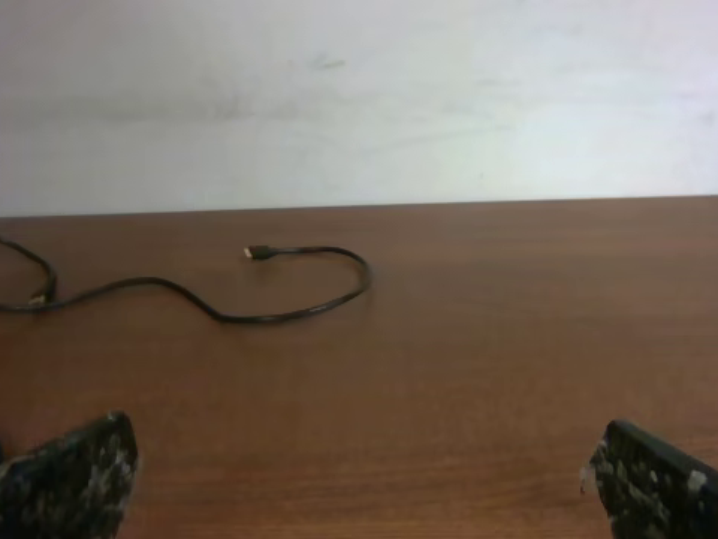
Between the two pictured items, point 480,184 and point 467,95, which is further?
point 480,184

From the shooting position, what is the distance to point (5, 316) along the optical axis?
1.460 ft

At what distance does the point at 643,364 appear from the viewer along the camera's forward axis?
350mm

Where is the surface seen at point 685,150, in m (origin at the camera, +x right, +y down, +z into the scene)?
(0.406, -0.148, 0.584)

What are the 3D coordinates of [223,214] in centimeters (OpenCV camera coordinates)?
(-17.1, -6.9, 62.3)

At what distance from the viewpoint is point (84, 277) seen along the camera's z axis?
498 millimetres

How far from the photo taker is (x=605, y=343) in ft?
1.222

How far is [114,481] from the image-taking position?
0.288ft

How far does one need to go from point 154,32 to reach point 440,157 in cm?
35.2

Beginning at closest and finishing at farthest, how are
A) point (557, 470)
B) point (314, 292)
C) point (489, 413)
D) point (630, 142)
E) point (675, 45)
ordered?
point (557, 470), point (489, 413), point (314, 292), point (675, 45), point (630, 142)

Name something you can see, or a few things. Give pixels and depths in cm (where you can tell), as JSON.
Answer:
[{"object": "spread cable", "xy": [238, 319]}, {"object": "white wall", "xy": [376, 90], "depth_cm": 56.1}]

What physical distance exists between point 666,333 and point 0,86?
73.4 centimetres

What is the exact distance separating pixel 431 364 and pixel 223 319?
18.3 centimetres

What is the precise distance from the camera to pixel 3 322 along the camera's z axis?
17.15 inches

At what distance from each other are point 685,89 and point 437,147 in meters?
0.295

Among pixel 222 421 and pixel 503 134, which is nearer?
pixel 222 421

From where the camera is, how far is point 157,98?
1.870ft

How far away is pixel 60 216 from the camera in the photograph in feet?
2.100
